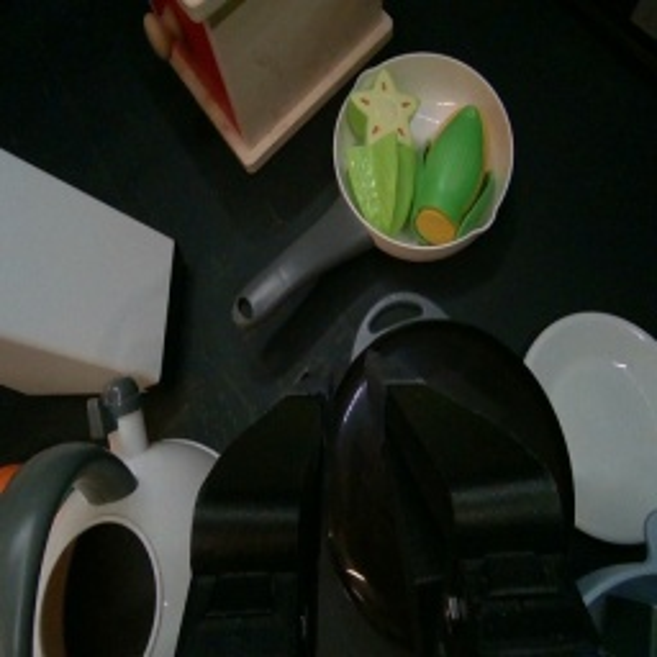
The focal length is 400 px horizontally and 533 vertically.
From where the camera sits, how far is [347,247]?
325 mm

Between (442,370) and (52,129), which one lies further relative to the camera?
(52,129)

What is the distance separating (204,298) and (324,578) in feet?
0.680

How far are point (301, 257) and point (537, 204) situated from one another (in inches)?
8.34

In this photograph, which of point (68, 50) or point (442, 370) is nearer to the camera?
point (442, 370)

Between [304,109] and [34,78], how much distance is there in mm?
328

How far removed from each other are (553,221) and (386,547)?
25.1 centimetres

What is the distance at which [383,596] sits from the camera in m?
0.256

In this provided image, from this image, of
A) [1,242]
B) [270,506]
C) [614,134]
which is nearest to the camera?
[270,506]

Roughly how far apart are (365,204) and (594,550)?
0.257m

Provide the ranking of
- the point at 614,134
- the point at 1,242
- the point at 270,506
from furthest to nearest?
the point at 614,134, the point at 1,242, the point at 270,506

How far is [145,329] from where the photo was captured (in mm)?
321

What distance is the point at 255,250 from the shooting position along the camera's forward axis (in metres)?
0.375

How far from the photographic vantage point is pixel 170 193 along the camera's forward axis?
1.317 ft

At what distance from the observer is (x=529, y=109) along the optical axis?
377 mm

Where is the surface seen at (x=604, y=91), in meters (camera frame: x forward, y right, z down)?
(0.369, 0.254, -0.164)

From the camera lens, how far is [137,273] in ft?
1.055

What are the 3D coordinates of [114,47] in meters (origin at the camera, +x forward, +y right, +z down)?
(0.460, -0.249, -0.241)

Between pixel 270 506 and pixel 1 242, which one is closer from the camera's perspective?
pixel 270 506

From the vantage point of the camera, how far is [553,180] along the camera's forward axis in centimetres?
35.6

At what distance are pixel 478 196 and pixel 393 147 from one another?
0.250 feet

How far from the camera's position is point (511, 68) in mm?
390

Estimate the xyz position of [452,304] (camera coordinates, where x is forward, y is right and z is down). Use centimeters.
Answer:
(33.9, 10.3, -1.4)
